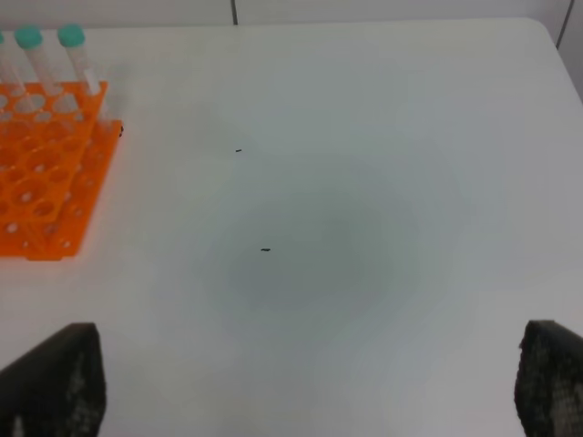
estimated depth of the spot at pixel (189,145):
55.3 cm
nearer of the spot at pixel (161,103) and the spot at pixel (272,246):
the spot at pixel (272,246)
measured distance the spot at pixel (177,58) to the spot at pixel (311,275):
35.1 cm
farther one between the spot at pixel (177,58) and the spot at pixel (526,367):
the spot at pixel (177,58)
foreground pick, the spot at pixel (311,275) vs the spot at pixel (404,75):
the spot at pixel (311,275)
dist the spot at pixel (404,75) to the spot at pixel (272,246):
27.1 cm
Euclidean the spot at pixel (189,145)–the spot at pixel (526,367):
47.3 cm
